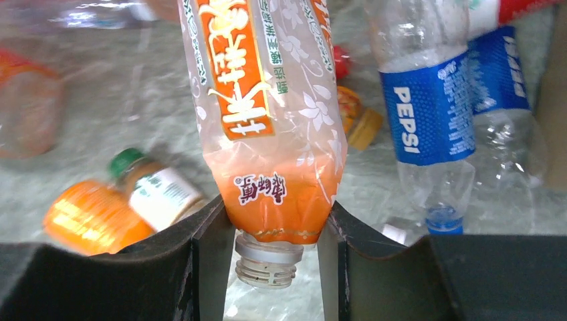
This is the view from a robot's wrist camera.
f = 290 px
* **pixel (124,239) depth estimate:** 0.28 m.
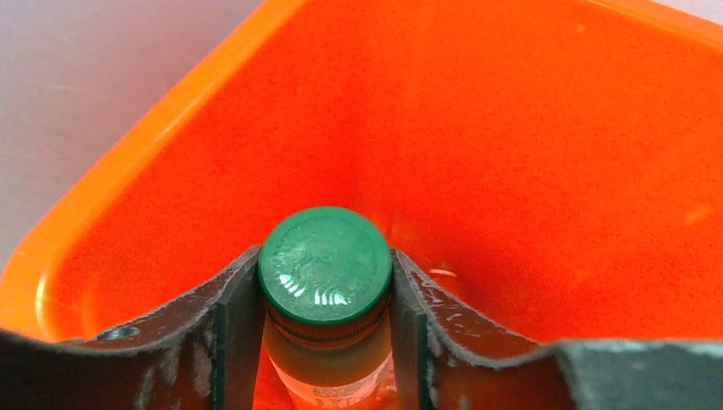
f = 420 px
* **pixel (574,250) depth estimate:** 0.36 m.
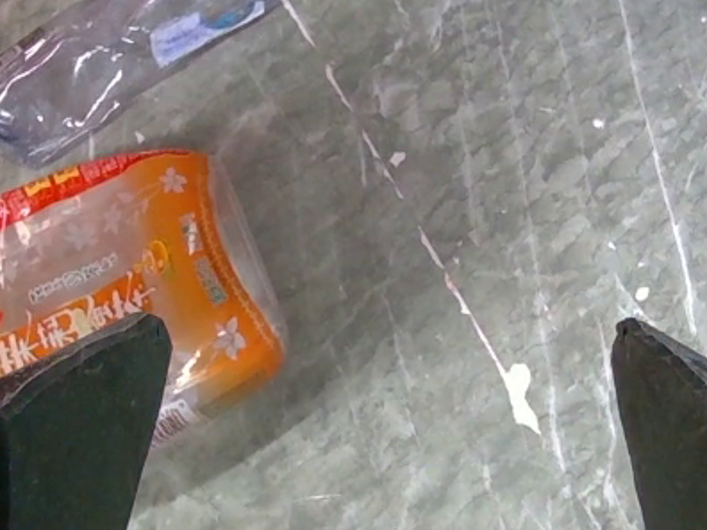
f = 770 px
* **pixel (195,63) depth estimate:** 0.40 m.
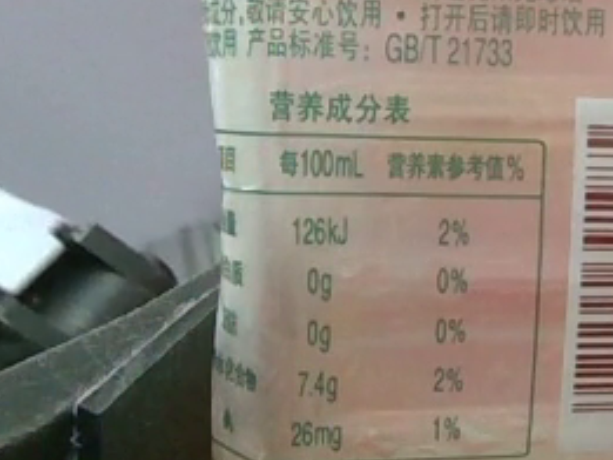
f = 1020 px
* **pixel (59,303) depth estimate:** 0.49 m.
